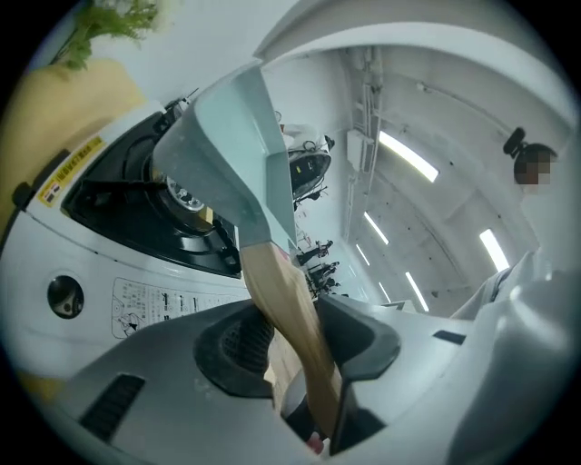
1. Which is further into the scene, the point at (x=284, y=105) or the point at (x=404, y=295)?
the point at (x=404, y=295)
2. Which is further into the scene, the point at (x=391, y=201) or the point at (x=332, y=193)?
the point at (x=332, y=193)
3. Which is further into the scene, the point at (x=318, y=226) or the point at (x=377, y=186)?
the point at (x=318, y=226)
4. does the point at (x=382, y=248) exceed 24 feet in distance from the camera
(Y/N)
N
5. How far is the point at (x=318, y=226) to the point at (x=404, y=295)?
about 15.1 feet
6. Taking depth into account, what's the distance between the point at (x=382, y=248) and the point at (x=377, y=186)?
about 8.9 feet
